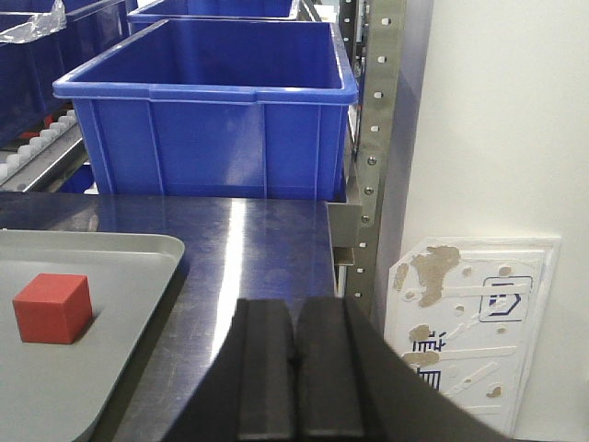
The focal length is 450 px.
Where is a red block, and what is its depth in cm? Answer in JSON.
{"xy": [53, 308], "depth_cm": 30.6}
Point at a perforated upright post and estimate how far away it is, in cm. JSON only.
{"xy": [377, 138], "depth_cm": 68.0}
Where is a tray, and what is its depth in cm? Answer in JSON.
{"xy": [120, 258], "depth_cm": 42.3}
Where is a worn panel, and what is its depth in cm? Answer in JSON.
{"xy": [469, 313], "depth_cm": 87.7}
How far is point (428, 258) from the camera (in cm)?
83.2
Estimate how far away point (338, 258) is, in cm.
64.2
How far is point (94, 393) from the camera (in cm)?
28.4
